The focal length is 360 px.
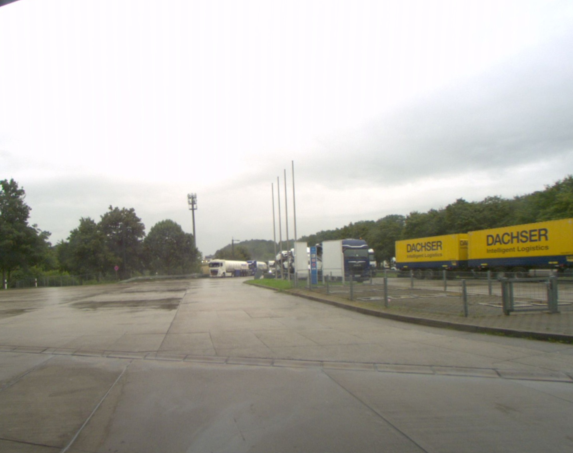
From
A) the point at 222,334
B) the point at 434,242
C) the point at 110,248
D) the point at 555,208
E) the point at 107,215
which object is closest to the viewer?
the point at 222,334

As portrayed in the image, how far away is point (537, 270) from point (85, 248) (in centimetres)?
4944

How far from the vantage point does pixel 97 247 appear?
4924 cm

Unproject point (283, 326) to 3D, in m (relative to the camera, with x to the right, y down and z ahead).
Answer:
(-0.16, 2.79, 10.17)

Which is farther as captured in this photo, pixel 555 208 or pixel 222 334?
pixel 555 208

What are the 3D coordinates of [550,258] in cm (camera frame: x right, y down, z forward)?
(1622, 230, 2752)

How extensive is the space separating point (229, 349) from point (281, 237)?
2774 centimetres

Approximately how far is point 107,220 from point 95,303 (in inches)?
1634

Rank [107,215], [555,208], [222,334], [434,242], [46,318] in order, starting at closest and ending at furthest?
[222,334] → [46,318] → [434,242] → [555,208] → [107,215]

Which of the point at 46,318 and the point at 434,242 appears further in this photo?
the point at 434,242

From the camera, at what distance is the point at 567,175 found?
1972 inches

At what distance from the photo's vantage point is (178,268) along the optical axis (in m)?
68.2

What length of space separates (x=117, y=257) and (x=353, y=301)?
153 ft

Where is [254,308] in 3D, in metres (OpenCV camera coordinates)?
(-1.38, 3.28, 14.47)

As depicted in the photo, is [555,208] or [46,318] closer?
[46,318]

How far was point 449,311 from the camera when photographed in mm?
11580

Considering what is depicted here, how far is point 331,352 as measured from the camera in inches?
278

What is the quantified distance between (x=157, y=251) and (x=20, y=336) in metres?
56.4

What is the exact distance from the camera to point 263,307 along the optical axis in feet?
47.9

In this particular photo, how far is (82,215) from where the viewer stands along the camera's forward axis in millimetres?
50940

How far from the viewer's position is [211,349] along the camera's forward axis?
7120 mm

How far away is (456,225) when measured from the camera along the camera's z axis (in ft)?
189

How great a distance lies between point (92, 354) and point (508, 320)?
31.7 ft
